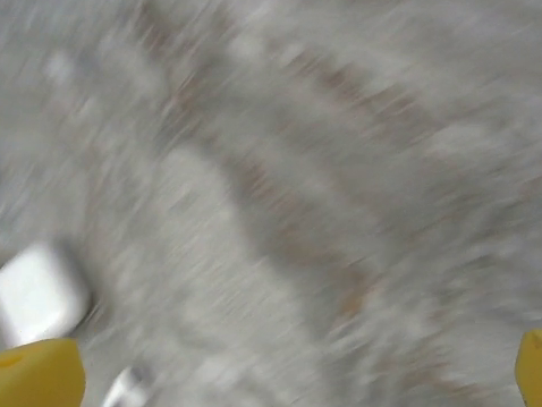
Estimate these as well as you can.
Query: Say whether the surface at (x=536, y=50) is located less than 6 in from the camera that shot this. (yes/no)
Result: no
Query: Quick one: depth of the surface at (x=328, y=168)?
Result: roughly 29 cm
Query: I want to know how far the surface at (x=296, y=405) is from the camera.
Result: roughly 24 cm
